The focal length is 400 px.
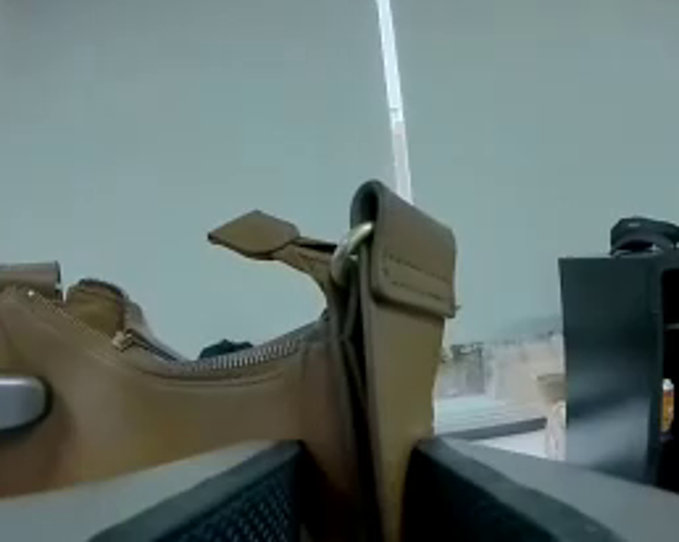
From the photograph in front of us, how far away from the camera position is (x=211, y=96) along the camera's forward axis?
129.3cm

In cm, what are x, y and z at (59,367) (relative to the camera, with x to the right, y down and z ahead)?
(-13.0, 4.6, 16.5)

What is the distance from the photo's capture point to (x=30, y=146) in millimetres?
1318

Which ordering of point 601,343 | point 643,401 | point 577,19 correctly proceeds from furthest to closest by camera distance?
1. point 577,19
2. point 601,343
3. point 643,401

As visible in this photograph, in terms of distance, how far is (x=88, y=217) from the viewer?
4.308 feet

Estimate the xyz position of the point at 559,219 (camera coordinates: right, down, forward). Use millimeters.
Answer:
(765, -171, 1260)

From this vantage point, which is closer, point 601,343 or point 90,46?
point 601,343

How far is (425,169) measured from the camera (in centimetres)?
127.1

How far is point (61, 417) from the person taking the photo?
164 millimetres

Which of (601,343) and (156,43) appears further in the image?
(156,43)

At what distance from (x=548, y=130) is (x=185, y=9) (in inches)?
56.61

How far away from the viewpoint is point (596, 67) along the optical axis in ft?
4.101

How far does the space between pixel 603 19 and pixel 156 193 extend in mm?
1881

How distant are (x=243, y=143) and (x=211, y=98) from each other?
0.690 feet

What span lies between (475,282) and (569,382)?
0.433 m

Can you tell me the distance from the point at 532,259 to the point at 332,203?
70.5 cm

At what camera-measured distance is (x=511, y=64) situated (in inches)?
49.47

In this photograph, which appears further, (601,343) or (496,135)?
(496,135)

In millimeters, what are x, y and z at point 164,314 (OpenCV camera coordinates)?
(-596, 153, 1309)

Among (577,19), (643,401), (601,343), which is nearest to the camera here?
(643,401)

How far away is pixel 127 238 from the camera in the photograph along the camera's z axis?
130.9 centimetres

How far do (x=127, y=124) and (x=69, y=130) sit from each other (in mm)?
260

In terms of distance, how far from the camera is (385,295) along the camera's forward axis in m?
0.099
